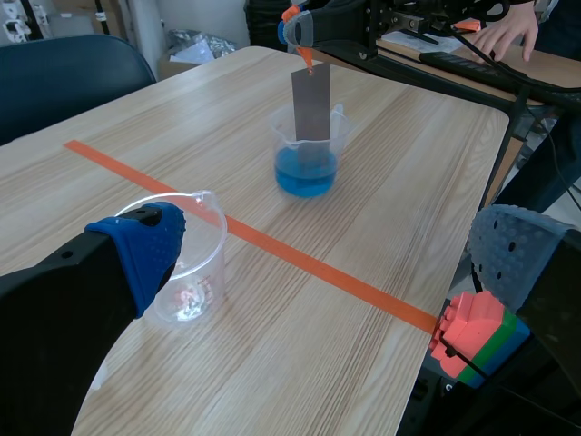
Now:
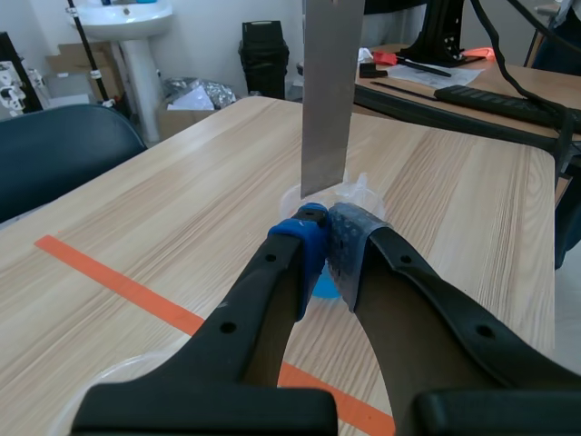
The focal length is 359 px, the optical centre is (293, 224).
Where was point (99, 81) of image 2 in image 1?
[104, 23]
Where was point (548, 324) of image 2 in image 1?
[467, 227]
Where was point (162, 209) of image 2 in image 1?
[171, 128]
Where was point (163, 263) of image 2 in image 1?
[173, 166]
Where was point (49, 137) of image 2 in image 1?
[71, 61]
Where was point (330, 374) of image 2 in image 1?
[298, 244]
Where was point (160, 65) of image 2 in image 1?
[164, 15]
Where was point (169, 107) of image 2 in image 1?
[171, 59]
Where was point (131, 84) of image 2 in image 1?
[134, 31]
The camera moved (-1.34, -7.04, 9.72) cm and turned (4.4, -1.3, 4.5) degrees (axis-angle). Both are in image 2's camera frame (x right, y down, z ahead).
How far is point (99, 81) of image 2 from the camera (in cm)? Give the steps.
Match in image 1: (104, 23)
Lens distortion: small
With the camera's turn undone = (104, 23) rotated by (-4.4, 1.3, -4.5) degrees = (108, 74)
Disparity in x = 108 - 99 = 9 px, too small to triangulate
Depth: about 166.1 cm
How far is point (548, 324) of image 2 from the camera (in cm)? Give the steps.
Match in image 1: (467, 227)
Lens distortion: small
With the camera's turn undone = (467, 227) rotated by (-4.4, 1.3, -4.5) degrees = (478, 241)
Disparity in y = 241 - 324 = -83 px
Pixels from centre = 241 - 224 = 17 px
Depth = (focal length * move down - pixels from centre * move ahead) / disparity = (359 * (-7.04) - 17 * 9.72) / (-83) = (-2527.36 - 165.24) / (-83) = -2692.6 / (-83) = 32.4 cm
